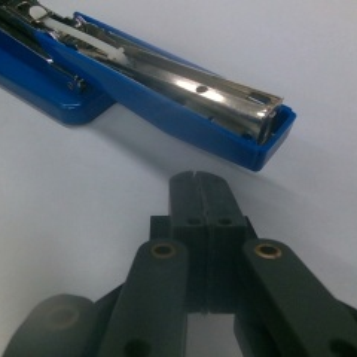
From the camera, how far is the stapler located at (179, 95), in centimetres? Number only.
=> 11.5
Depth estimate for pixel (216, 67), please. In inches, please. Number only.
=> 7.2
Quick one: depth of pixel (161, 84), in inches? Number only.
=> 4.7
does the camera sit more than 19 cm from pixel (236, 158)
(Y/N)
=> N
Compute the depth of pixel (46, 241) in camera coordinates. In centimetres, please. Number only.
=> 11.8
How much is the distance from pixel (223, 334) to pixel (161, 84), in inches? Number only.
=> 3.4
